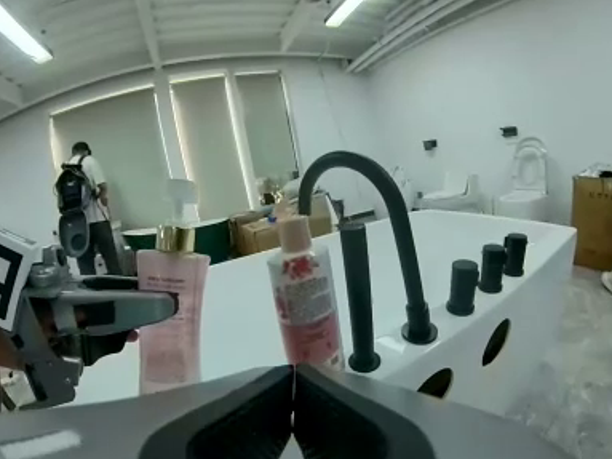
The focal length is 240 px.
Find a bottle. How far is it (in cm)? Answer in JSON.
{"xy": [298, 269], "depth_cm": 22.1}
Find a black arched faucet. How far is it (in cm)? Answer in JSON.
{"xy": [419, 331], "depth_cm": 31.0}
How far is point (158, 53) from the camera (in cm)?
215.9
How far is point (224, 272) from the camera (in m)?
0.806
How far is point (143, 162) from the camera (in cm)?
275.9
